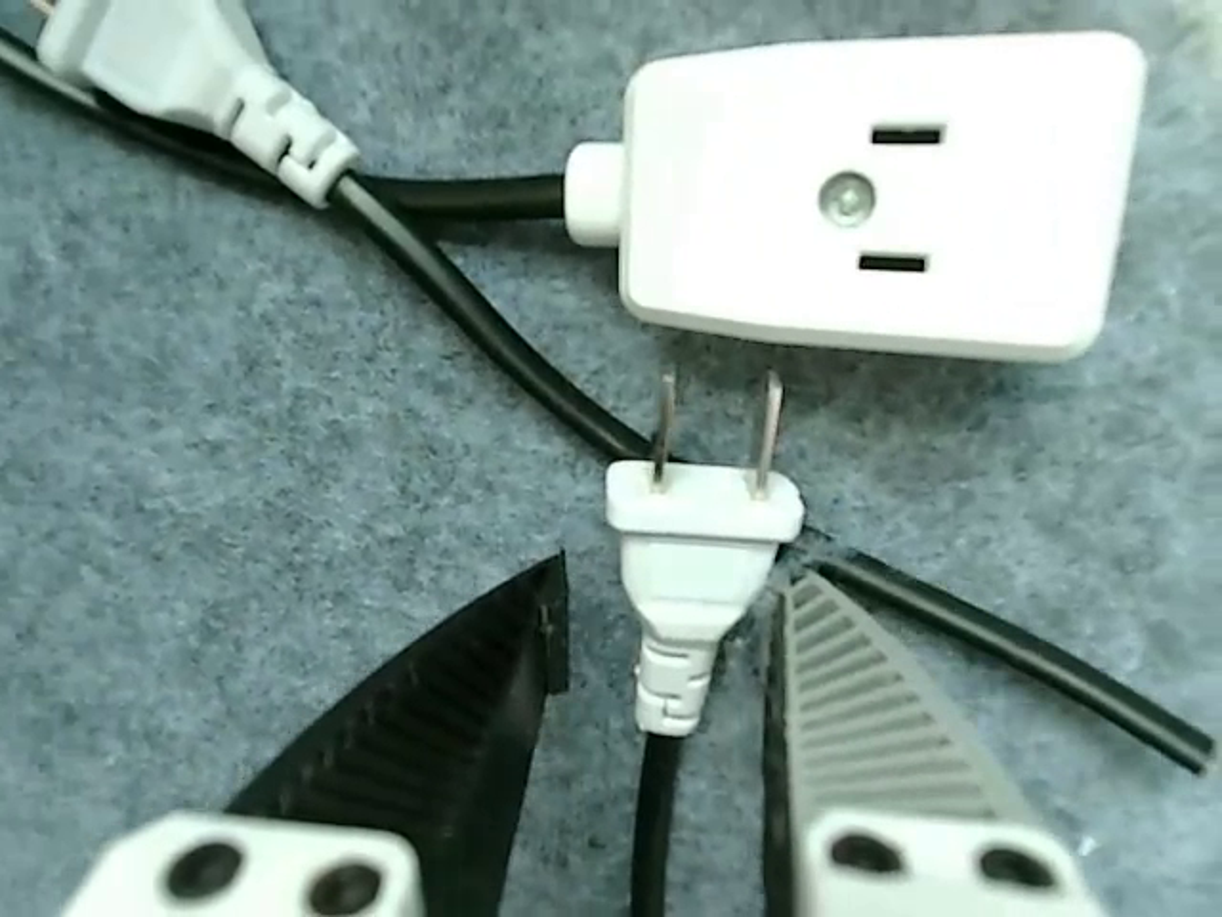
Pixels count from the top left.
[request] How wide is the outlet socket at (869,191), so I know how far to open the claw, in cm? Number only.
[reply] 3.6
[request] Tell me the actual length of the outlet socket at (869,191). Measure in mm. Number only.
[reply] 68
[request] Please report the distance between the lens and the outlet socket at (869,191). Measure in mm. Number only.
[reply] 106
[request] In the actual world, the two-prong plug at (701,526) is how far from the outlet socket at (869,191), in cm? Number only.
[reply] 5.0
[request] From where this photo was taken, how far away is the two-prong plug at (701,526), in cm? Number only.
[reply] 12.4
